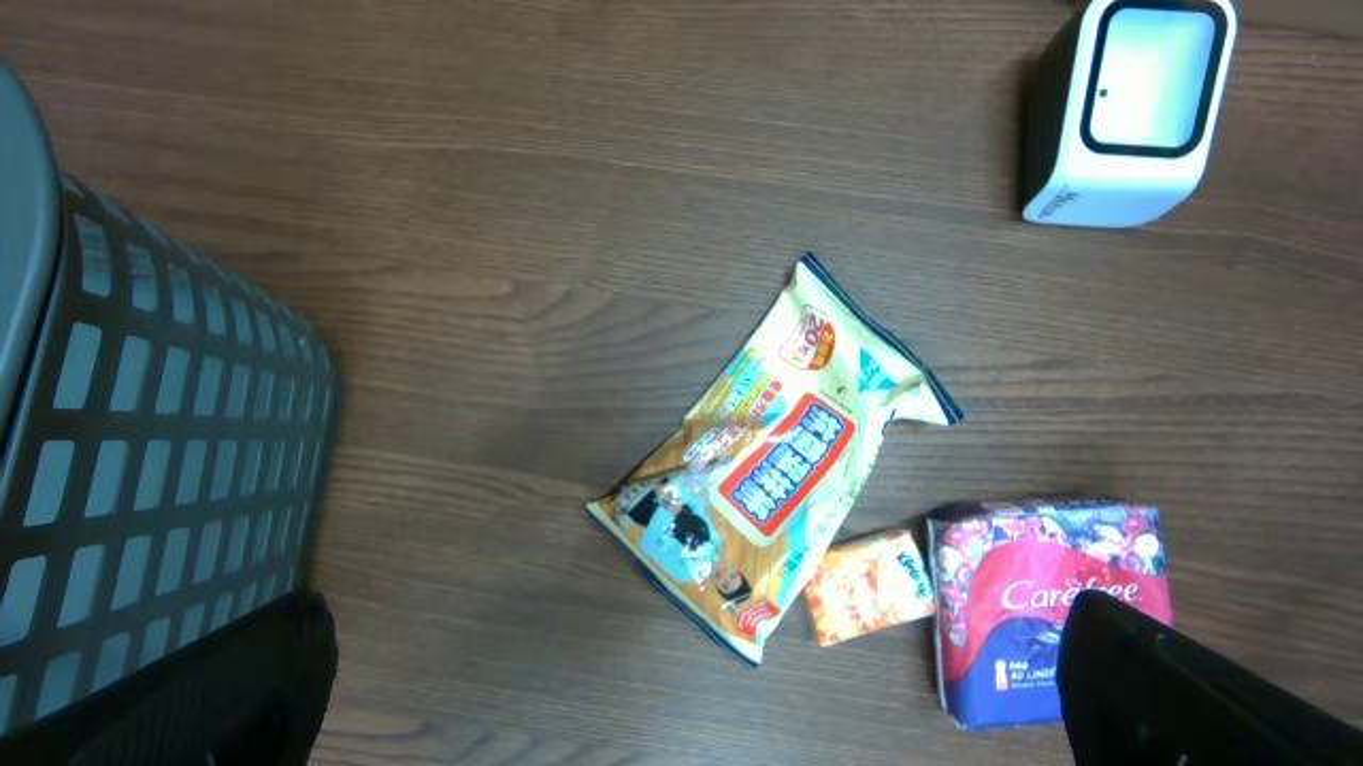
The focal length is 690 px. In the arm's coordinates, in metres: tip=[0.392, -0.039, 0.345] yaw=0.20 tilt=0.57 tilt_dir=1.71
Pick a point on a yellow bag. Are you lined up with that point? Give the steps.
Yellow bag: at (727, 511)
Spot straight below the gripper: (661, 503)
Error right in the image ≈ 0.040 m
Error up in the image ≈ -0.005 m
Image right, in the arm's axes = (cos(yaw), sin(yaw)) = (cos(0.20), sin(0.20)) = (0.980, 0.199)
Image up, in the arm's axes = (-sin(yaw), cos(yaw)) = (-0.199, 0.980)
Move = error right * image right + error up * image up = 0.040 * (0.980, 0.199) + (-0.005) * (-0.199, 0.980) = (0.040, 0.003) m
Goal = tip + move = (0.392, -0.039) + (0.040, 0.003) = (0.432, -0.036) m
Length of the move = sqrt(0.040^2 + 0.003^2) = 0.040 m
Lined up (within 0.02 m)? 0.040 >= 0.02, so no
